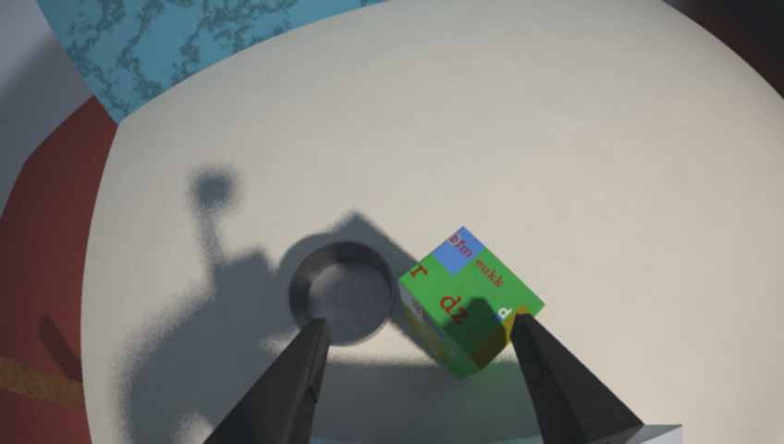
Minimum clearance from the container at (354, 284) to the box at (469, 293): 0.01 m
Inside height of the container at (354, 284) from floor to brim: 0.03 m
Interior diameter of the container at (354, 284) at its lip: 0.08 m
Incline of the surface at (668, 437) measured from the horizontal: 1°
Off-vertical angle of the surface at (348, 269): 90°
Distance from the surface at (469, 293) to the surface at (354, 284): 0.13 m
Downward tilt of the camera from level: 58°
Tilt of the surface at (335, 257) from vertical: 11°
